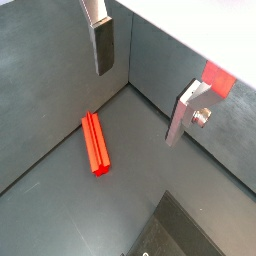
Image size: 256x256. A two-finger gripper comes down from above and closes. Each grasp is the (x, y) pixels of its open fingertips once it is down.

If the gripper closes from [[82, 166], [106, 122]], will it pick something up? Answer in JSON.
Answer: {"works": true}

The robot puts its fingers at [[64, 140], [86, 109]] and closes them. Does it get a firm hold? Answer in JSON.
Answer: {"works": false, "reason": "misses"}

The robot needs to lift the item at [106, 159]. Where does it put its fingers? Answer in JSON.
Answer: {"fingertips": [[81, 147], [108, 137]]}

